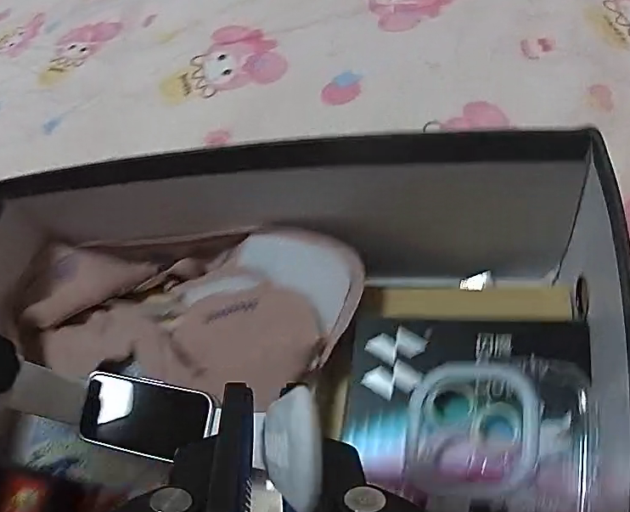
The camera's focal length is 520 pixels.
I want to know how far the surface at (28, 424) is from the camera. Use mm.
~247 millimetres
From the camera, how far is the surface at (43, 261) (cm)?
~28.3 centimetres
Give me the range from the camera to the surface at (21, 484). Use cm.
~21.8 centimetres
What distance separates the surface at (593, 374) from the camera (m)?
~0.186 metres
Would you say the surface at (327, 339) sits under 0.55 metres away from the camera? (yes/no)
yes
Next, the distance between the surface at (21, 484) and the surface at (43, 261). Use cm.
~13.2 centimetres
